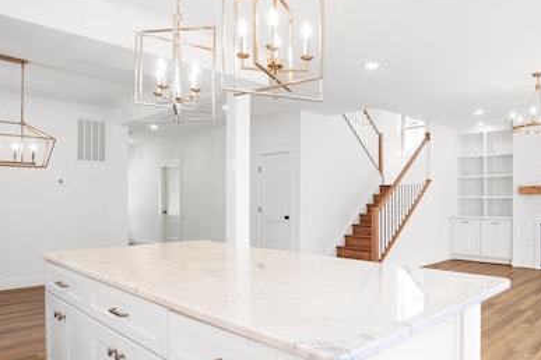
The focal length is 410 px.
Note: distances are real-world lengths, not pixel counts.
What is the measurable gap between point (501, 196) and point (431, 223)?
4.92 feet

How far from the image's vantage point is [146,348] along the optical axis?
5.60 feet

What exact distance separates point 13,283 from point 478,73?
686 centimetres

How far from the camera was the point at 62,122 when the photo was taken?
694 cm

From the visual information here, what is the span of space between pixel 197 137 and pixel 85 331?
675cm

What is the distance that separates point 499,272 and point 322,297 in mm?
6415

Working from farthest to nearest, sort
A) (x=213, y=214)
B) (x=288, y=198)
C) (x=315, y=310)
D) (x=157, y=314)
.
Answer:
(x=213, y=214), (x=288, y=198), (x=157, y=314), (x=315, y=310)

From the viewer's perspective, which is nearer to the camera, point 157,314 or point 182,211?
point 157,314

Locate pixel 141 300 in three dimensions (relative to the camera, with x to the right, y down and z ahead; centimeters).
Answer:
(-50, 49, 174)

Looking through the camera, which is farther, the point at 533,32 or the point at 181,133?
the point at 181,133

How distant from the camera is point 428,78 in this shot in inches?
190

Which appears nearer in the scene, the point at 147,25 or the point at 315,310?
the point at 315,310

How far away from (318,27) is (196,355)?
116 inches

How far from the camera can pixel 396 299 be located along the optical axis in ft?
4.50

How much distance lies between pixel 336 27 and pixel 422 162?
490cm

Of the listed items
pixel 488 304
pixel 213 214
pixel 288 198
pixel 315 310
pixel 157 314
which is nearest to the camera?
pixel 315 310

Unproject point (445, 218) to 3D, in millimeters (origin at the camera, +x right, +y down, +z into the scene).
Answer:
(3607, 791, 7983)

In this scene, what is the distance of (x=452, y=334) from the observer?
1.41 metres

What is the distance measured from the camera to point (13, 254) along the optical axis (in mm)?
6438

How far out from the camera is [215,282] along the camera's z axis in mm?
1797

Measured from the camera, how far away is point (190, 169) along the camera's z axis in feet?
29.3

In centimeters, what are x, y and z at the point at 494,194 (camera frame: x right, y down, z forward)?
(460, 30, 785)

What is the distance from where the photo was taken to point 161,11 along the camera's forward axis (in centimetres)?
351
